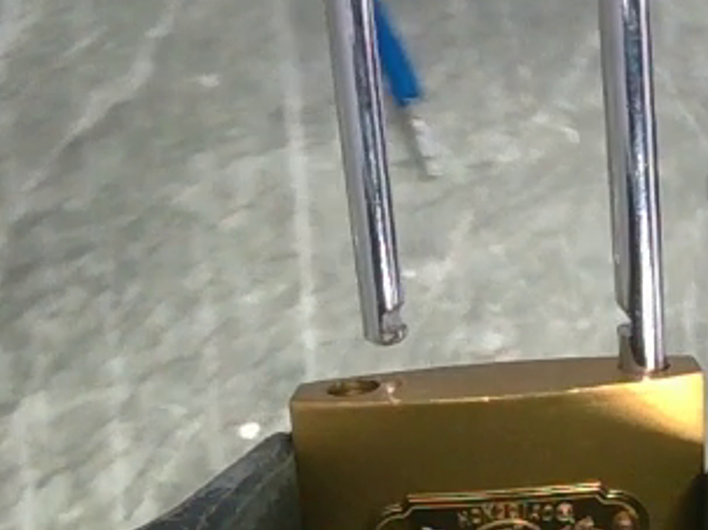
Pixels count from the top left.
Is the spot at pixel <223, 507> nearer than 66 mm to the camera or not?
No.
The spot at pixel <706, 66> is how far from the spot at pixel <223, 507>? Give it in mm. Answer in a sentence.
The direct distance between the spot at pixel <223, 507> and the spot at pixel <706, 66> works out to 532 mm.
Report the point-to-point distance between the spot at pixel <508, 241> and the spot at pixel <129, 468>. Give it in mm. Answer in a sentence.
The segment joining the spot at pixel <508, 241> and the spot at pixel <129, 468> has a length of 199 mm.
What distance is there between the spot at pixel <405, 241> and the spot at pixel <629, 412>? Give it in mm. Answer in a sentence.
The spot at pixel <405, 241> and the spot at pixel <629, 412> sit about 305 mm from each other.
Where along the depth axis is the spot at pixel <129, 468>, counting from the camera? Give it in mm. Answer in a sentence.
The distance between the lens and the spot at pixel <129, 468> is 353 mm.
